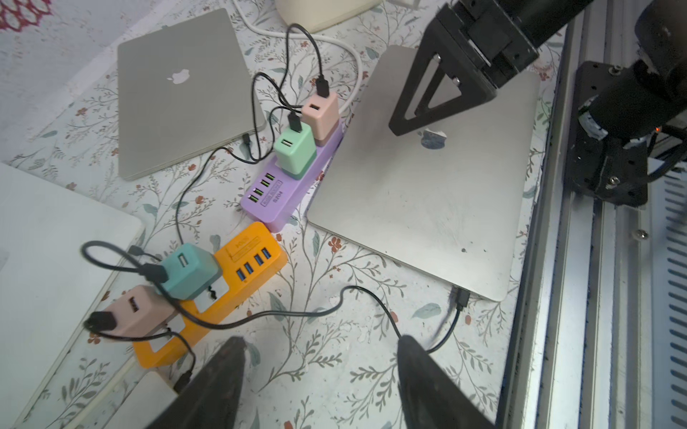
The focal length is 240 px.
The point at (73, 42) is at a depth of 40.9 centimeters.
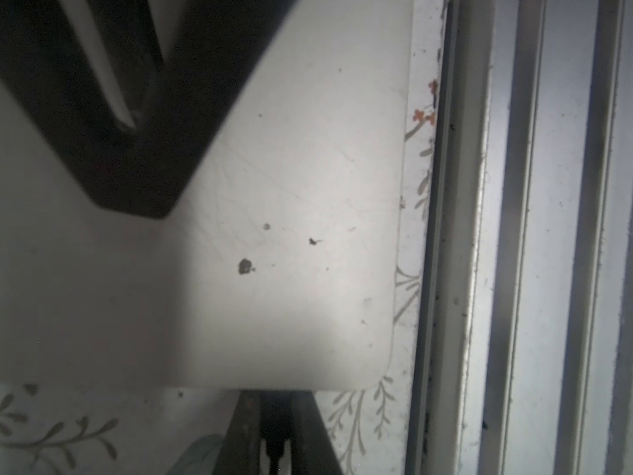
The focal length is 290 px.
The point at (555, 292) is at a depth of 11.8 centimeters.
